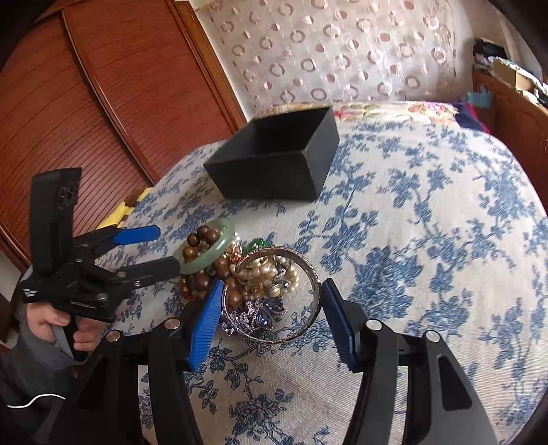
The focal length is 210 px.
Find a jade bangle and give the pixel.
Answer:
[212, 255]

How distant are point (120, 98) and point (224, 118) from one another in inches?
29.07

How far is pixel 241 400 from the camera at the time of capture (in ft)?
0.346

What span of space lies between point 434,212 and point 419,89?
203.1 cm

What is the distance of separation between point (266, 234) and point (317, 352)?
0.117m

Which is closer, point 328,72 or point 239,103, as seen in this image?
point 328,72

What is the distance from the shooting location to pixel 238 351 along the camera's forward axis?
5.20 inches

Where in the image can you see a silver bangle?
(301, 260)

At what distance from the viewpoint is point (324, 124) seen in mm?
201

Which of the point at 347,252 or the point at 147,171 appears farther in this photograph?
the point at 147,171

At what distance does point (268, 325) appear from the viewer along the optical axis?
0.134 meters

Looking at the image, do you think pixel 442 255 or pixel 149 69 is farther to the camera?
pixel 149 69

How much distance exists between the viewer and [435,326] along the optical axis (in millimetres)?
93

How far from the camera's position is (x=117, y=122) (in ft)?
2.121

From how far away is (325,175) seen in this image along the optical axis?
0.215 m

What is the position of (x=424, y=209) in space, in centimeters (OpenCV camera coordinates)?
(13.4, -1.9, 15.1)

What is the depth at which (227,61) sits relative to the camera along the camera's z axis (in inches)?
66.06

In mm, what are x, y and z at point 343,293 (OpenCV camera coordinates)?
(49, 43, 136)
